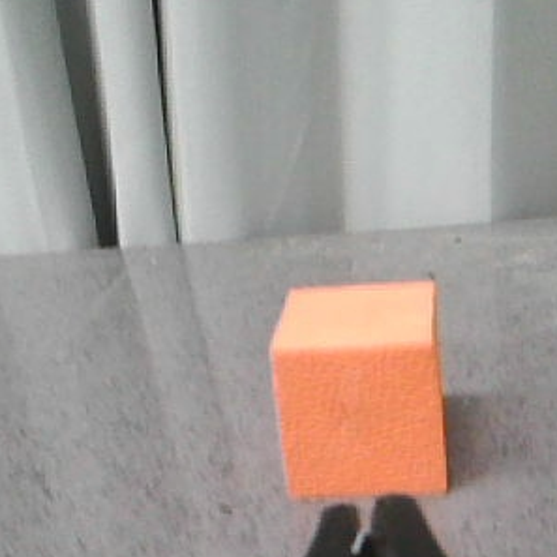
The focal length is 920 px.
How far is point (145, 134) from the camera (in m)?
0.651
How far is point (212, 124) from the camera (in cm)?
64.9
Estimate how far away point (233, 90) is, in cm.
64.4
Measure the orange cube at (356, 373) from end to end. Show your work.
Physical size ≈ 8.2 cm
Edges: (351, 286), (363, 494)
Apparent size = √((363 − 351)² + (494 − 286)²) = 208 px
